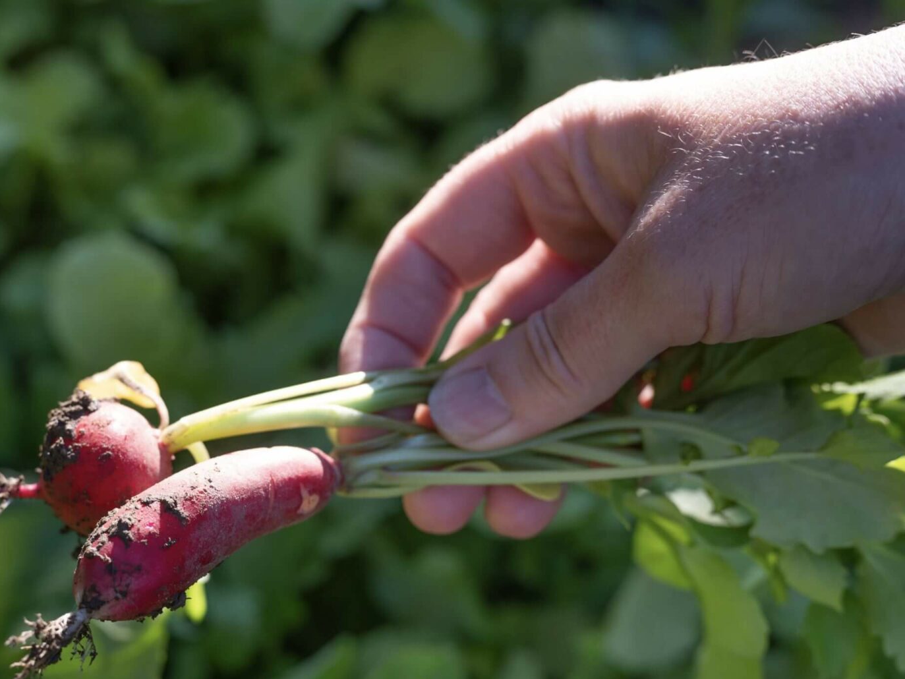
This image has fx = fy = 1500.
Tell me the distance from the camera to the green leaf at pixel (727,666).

37.4 cm

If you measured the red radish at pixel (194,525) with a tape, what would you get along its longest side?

6.3 cm

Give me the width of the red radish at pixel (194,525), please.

2.1 cm

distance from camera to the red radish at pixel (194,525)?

32.6 cm

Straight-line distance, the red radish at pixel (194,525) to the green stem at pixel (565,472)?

9.0 cm

